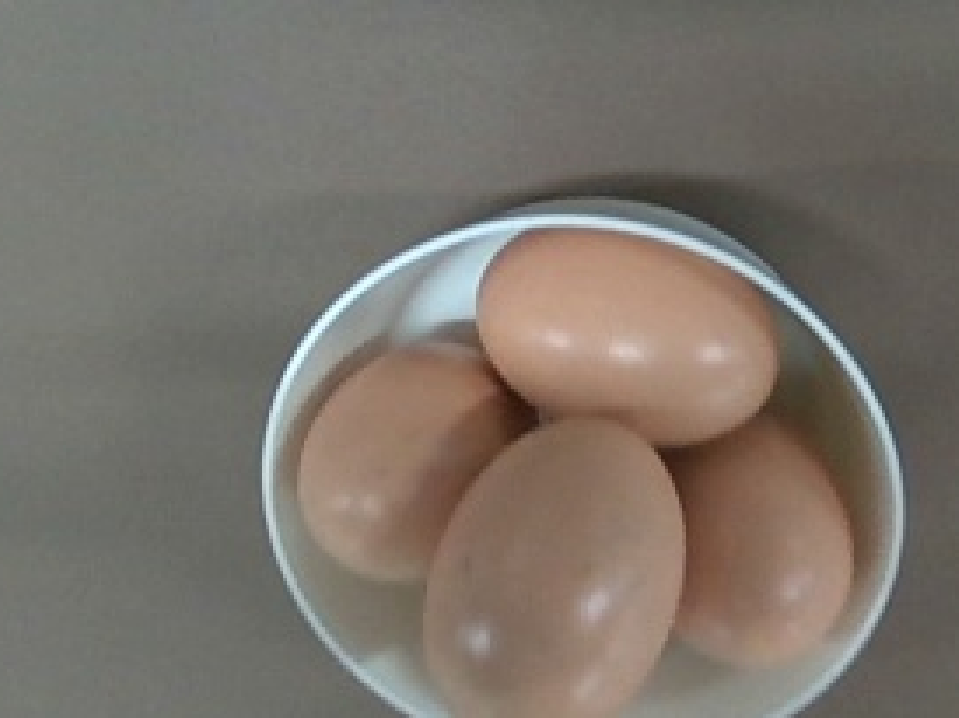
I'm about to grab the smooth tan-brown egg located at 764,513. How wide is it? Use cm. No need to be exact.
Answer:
Around 3 centimeters across.
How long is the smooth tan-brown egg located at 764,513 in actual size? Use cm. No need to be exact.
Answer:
It measures roughly 5 centimeters.
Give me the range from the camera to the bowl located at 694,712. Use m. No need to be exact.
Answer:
Approximately 0.28 meters.
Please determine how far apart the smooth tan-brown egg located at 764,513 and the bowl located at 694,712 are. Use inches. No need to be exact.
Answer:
I get 2 inches.
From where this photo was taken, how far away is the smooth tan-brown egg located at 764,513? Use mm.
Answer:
It's roughly 252 millimeters from the lens.
